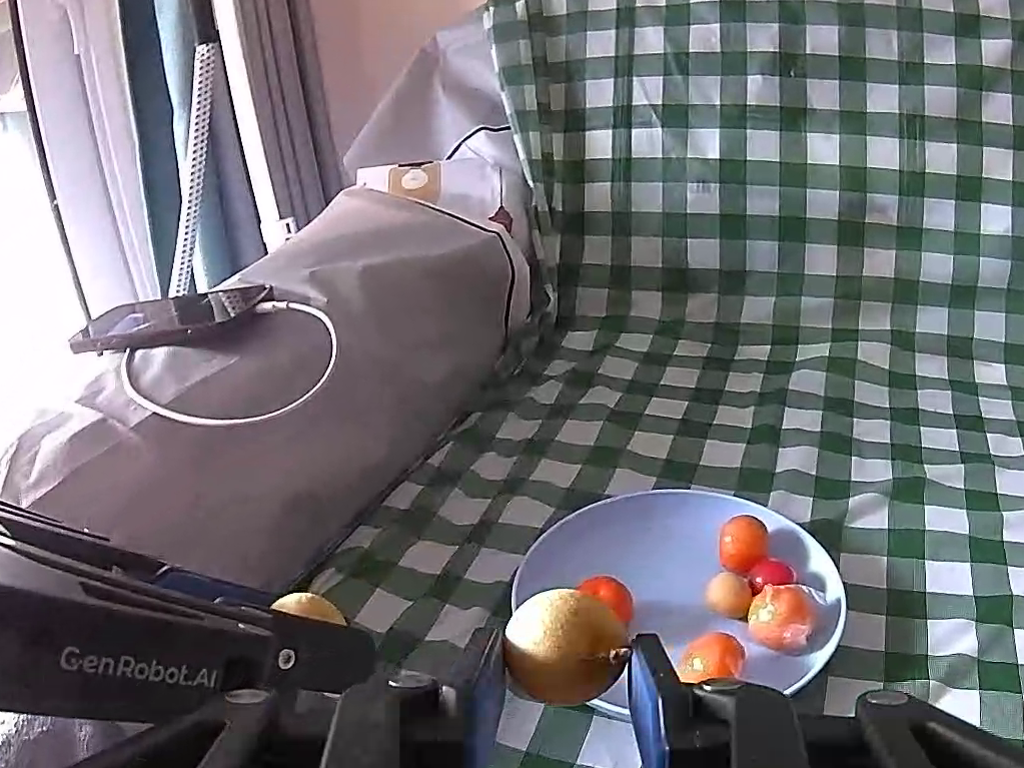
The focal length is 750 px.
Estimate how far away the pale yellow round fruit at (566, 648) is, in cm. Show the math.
True span ≈ 2.2 cm
Edge pixels: (566, 589), (566, 706)
Span in pixels = 706 − 589 = 117 px
Depth = focal length × true span / span in pixels = 750 × 2.2 / 117 = 14.1 cm
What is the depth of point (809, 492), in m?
0.521
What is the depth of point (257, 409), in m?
0.429
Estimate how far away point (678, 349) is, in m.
0.716
